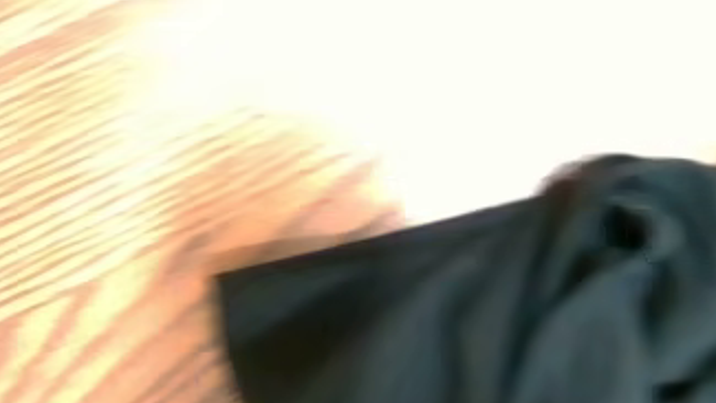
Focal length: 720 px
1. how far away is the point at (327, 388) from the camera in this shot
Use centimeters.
about 24.9 centimeters
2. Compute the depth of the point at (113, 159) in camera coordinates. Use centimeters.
about 28.7 centimeters
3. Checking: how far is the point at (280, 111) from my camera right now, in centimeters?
about 28.3 centimeters
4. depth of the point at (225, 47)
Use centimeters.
about 28.3 centimeters
